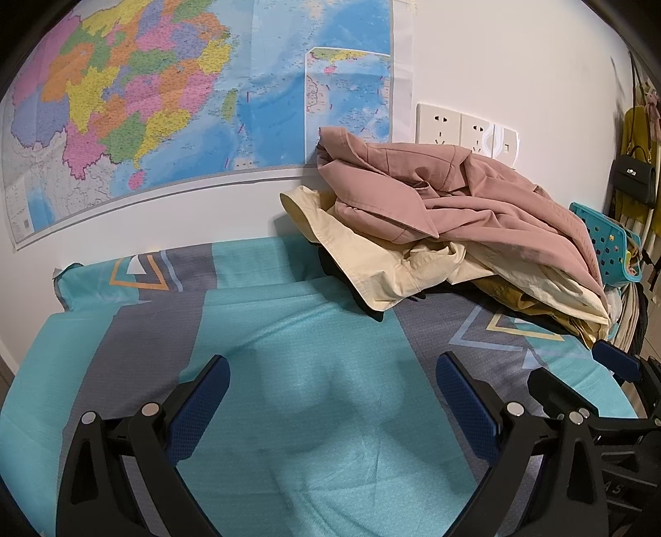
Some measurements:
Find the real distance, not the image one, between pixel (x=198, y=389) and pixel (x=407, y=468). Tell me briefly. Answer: The distance of pixel (x=198, y=389) from pixel (x=407, y=468) is about 17.3 cm.
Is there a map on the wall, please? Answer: Yes, there is a colourful map on the wall.
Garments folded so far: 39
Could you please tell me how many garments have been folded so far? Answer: 39 garments
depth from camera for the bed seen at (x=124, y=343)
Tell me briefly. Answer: Along the camera's viewing axis, the bed seen at (x=124, y=343) is 25.9 cm out.
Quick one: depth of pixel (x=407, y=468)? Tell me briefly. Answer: Pixel (x=407, y=468) lies at roughly 16.1 cm from the camera.
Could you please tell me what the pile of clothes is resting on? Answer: The clothes are resting on a surface covered with a teal and grey patterned fabric, like a bedsheet.
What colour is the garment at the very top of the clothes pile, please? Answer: Dusty pink
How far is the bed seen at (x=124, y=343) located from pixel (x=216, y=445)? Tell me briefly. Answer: A string stretched from the bed seen at (x=124, y=343) to pixel (x=216, y=445) would measure 21.3 cm.
